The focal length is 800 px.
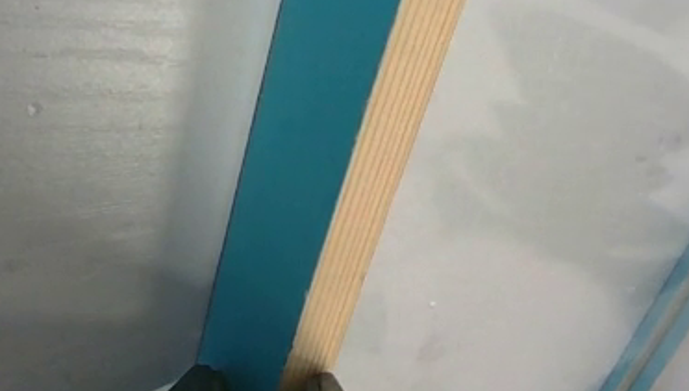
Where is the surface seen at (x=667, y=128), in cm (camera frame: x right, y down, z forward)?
(11.2, -2.2, 29.2)

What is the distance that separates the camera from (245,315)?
13.8 cm

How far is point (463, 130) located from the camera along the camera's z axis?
182mm

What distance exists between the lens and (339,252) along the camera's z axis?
0.133 meters

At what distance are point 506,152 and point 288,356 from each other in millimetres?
92

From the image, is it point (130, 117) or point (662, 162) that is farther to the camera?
point (662, 162)

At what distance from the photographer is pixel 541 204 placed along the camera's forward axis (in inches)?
9.43

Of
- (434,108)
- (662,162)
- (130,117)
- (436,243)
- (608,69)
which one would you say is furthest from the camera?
(662,162)

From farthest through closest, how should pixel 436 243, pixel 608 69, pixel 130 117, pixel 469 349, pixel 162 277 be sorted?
1. pixel 469 349
2. pixel 608 69
3. pixel 436 243
4. pixel 162 277
5. pixel 130 117

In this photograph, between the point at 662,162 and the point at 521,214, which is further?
the point at 662,162

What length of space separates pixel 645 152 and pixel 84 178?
0.228 metres

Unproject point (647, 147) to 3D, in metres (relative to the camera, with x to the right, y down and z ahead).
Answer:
(0.103, -0.016, 0.285)

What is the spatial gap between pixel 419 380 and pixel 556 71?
3.83 inches

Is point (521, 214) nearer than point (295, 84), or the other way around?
point (295, 84)

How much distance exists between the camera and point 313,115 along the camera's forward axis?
12.4 centimetres

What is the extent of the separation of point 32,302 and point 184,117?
0.113 feet

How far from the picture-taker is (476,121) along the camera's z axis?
18.4 centimetres

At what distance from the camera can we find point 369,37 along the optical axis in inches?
4.66

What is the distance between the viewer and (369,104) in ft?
0.397

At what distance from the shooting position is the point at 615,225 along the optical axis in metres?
0.306

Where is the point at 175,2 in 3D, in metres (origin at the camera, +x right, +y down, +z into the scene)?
(-0.022, -0.025, 0.106)

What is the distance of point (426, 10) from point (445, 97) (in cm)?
4.6

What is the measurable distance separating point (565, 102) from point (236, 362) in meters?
0.120
